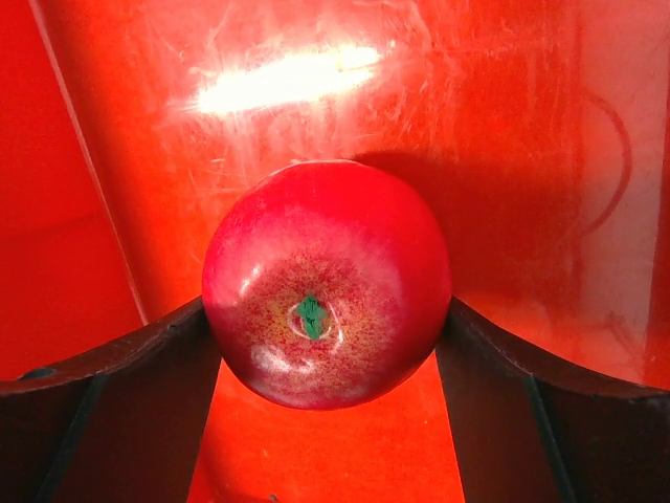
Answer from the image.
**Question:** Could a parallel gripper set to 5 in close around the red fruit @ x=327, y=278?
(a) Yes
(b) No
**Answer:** (a) Yes

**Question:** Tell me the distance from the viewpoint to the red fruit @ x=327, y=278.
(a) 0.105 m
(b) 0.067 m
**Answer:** (a) 0.105 m

